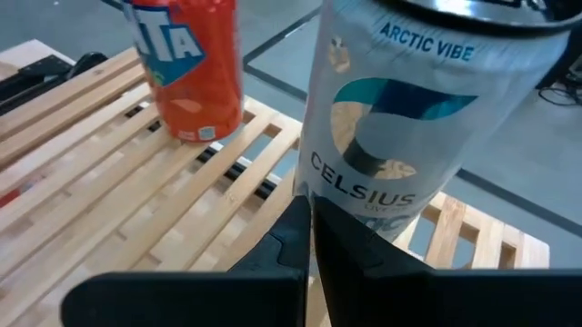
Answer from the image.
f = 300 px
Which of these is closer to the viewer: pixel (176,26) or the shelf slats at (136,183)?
pixel (176,26)
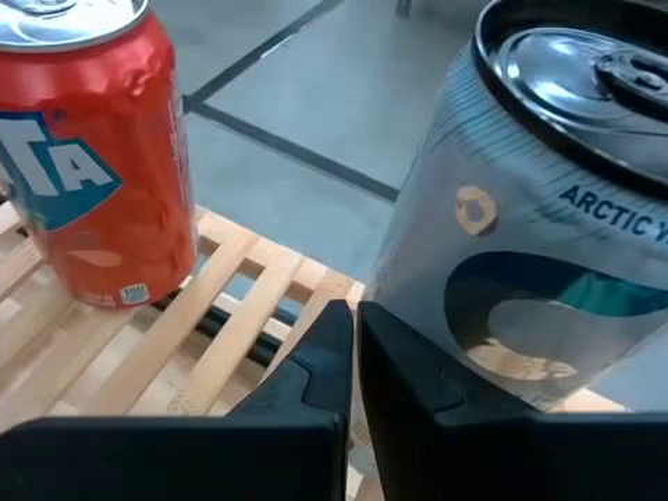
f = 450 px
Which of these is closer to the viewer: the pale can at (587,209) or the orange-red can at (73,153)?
the pale can
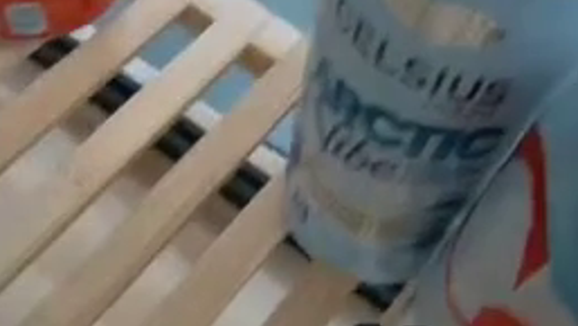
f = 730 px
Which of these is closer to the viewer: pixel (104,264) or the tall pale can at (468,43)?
the tall pale can at (468,43)
